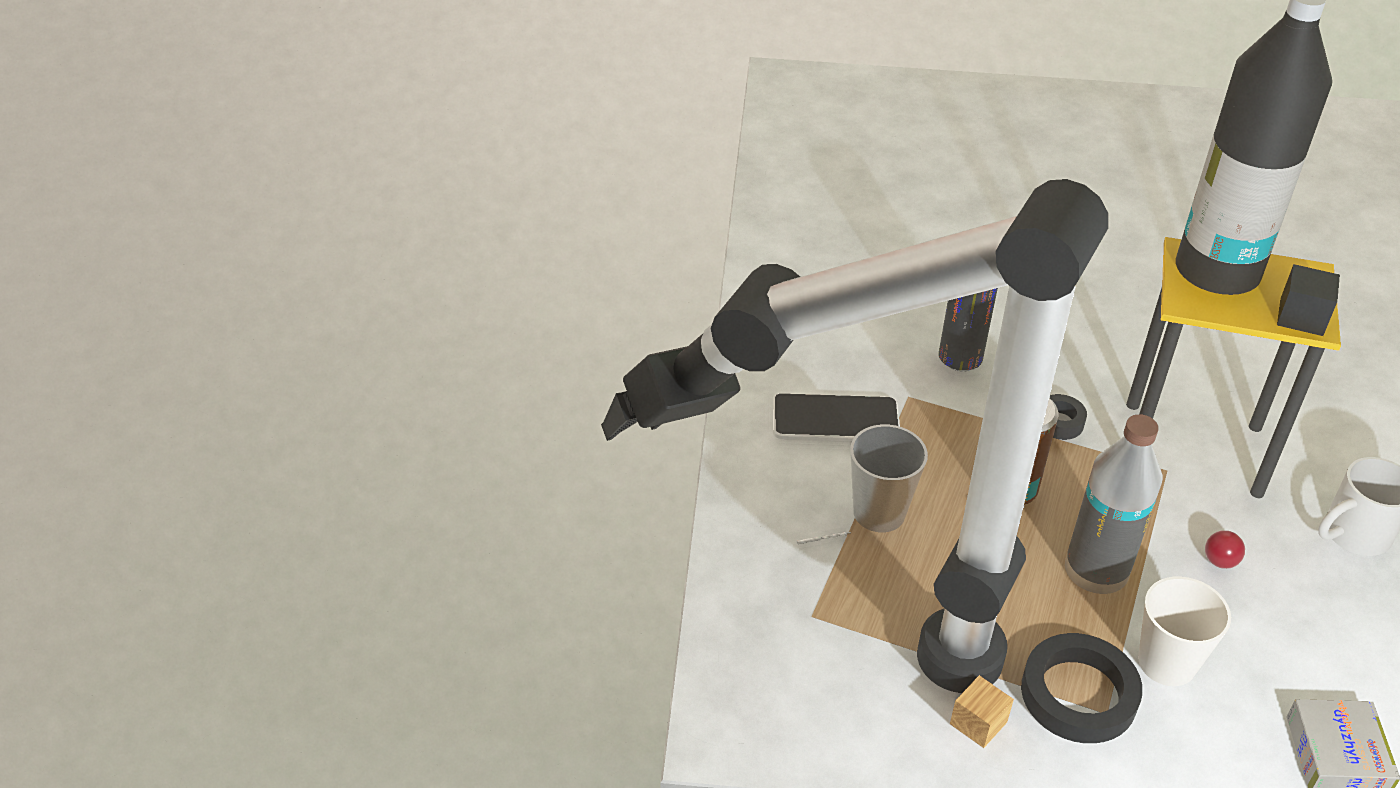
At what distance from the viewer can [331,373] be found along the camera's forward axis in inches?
120.44

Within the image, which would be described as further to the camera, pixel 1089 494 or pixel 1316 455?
pixel 1316 455

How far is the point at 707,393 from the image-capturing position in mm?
1390

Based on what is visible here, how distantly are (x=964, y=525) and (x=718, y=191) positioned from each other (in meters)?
2.265

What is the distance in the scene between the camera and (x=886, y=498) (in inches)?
61.57

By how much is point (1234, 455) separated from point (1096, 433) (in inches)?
6.03

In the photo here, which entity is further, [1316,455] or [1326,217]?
[1326,217]

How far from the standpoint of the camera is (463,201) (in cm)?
348.1

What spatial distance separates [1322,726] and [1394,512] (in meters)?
0.272

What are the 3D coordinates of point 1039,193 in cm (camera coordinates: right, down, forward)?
(25.4, -15.0, 113.6)

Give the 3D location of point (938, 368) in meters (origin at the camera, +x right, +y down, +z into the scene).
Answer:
(0.283, -0.030, 1.801)

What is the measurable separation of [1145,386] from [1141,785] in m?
0.509

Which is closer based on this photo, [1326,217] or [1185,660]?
[1185,660]

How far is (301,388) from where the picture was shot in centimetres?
302.6

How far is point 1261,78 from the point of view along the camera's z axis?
138.9 centimetres

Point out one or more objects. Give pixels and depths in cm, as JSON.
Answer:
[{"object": "mug", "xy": [1361, 514], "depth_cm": 157.3}, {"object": "cup", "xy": [1183, 619], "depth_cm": 149.4}]

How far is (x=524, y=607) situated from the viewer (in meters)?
2.645

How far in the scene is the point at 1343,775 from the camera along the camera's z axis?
4.515 ft
